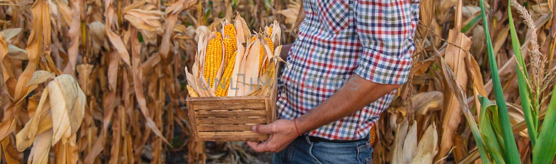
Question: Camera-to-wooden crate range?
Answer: approximately 1.89 metres

